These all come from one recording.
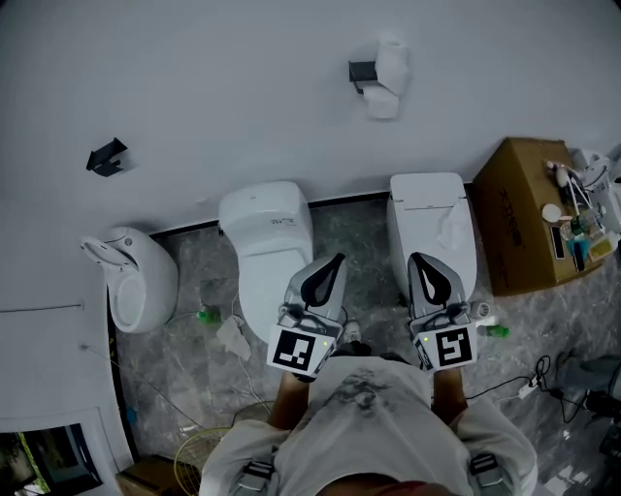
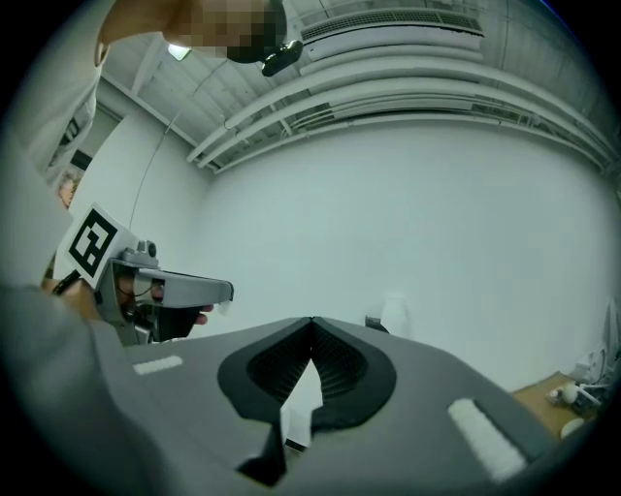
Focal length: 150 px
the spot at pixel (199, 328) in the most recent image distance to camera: 112.6cm
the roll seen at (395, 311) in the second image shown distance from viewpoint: 59.6cm
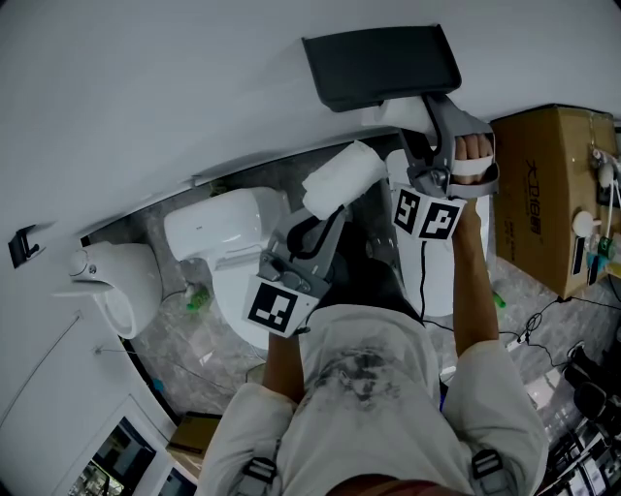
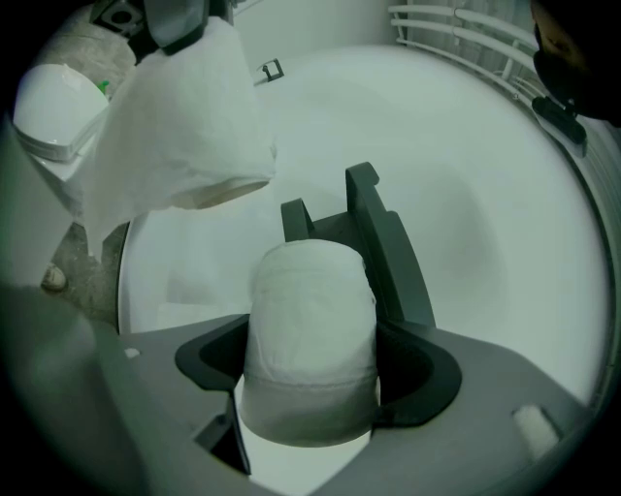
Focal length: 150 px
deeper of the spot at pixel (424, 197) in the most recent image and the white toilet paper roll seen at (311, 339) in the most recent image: the spot at pixel (424, 197) in the most recent image
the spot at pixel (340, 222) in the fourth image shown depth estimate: 19.9cm
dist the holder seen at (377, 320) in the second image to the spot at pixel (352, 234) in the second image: 46.4cm
